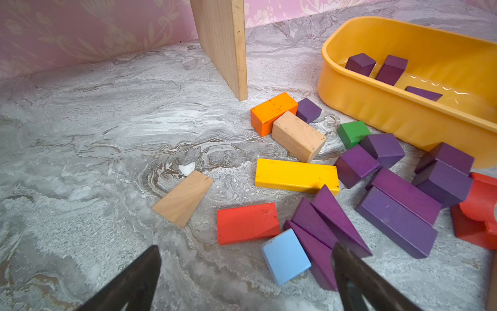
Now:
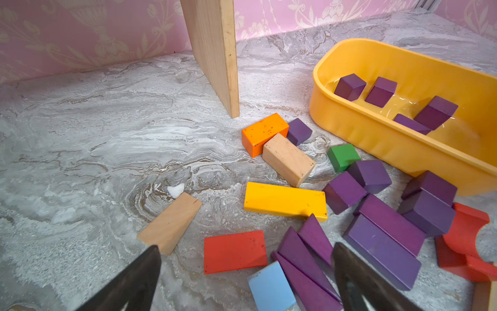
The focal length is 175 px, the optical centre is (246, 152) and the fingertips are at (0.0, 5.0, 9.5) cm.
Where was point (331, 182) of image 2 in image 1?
[343, 155]
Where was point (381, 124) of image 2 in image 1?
[393, 96]
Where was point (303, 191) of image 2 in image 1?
[314, 165]
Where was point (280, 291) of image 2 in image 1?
[294, 255]
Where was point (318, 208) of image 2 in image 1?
[330, 181]
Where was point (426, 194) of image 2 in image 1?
[441, 164]
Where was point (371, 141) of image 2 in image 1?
[382, 116]
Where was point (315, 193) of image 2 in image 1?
[327, 167]
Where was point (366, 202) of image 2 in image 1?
[378, 175]
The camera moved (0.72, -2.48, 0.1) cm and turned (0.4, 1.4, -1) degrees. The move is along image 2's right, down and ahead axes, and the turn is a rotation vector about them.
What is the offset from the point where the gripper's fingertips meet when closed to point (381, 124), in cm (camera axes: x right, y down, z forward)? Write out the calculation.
Same point in image 1: (393, 96)
Lens distortion: small
Corrected for the turn = (393, 96) rotated by (-0.4, -1.4, 1) degrees = (386, 101)
Disparity in y = 101 - 124 = -23 px
Pixels from centre = 101 - 152 = -51 px
Depth = (focal length * move down - pixels from centre * move ahead) / disparity = (175 * (-2.48) - (-51) * 0.1) / (-23) = (-434 - (-5.1)) / (-23) = -428.9 / (-23) = 18.6 cm
Right of the camera ~ 14.3 cm
Down from the camera ~ -2.8 cm
From the fingertips = (right, down, depth) - fingertips = (14.3, -2.8, 18.6) - (0.0, 5.0, 9.5) = (14.3, -7.8, 9.1) cm
Between the fingers? no
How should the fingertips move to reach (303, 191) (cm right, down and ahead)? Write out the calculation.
Same point in image 1: (314, 165)
Lens distortion: small, but non-square pixels can throw off triangulation
Estimated depth ~ 20.1 cm
Right of the camera ~ 6.6 cm
Down from the camera ~ 4.2 cm
From the fingertips = (right, down, depth) - fingertips = (6.6, 4.2, 20.1) - (0.0, 5.0, 9.5) = (6.6, -0.8, 10.6) cm
Between the fingers? no
